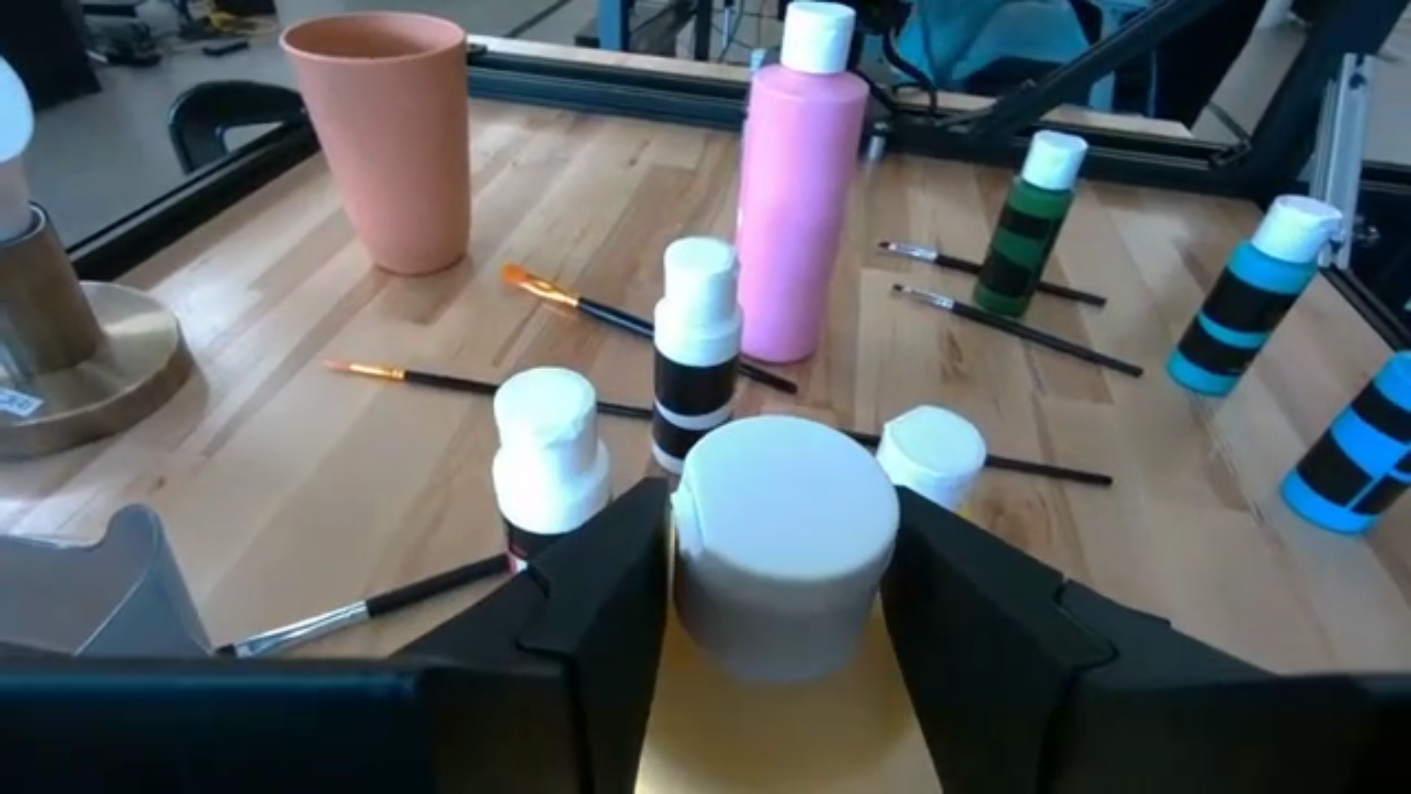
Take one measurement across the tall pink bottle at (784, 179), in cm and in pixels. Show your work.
True size ≈ 4.6 cm
Opposite edges: (744, 172), (846, 190)
Apparent size = √((846 − 744)² + (190 − 172)²) = 104 px
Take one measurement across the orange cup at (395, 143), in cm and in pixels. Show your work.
True size ≈ 7.0 cm
Opposite edges: (322, 146), (465, 141)
Apparent size = √((465 − 322)² + (146 − 141)²) = 143 px
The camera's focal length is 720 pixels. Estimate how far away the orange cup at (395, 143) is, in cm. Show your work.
Distance = focal length × true size ÷ apparent size = 720 × 7.0 ÷ 143 = 35.2 cm
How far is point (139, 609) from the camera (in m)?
0.166
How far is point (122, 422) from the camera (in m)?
0.306
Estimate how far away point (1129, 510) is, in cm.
30.8
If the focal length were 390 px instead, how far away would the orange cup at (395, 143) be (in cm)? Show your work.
Distance = focal length × true size ÷ apparent size = 390 × 7.0 ÷ 143 = 19.1 cm
